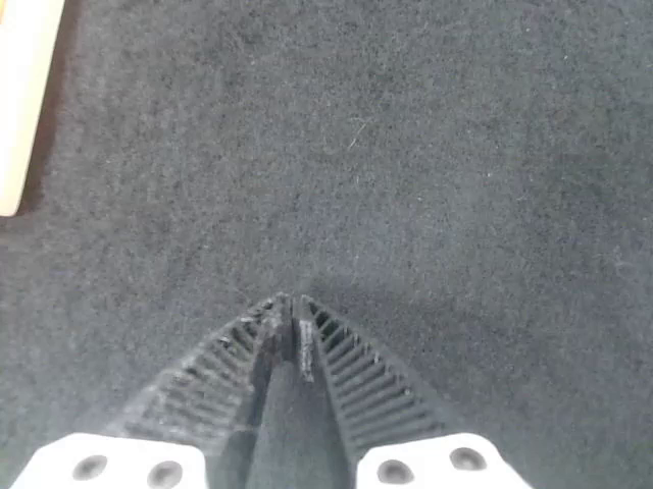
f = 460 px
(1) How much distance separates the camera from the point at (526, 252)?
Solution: Approximately 5.8 inches.
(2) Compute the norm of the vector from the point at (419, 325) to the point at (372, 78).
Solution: Close to 3.1 inches.
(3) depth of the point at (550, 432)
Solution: Depth: 5.7 inches.
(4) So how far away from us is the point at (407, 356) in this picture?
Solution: Looks like 5.6 inches.
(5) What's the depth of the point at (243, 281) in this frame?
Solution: Approximately 5.5 inches.
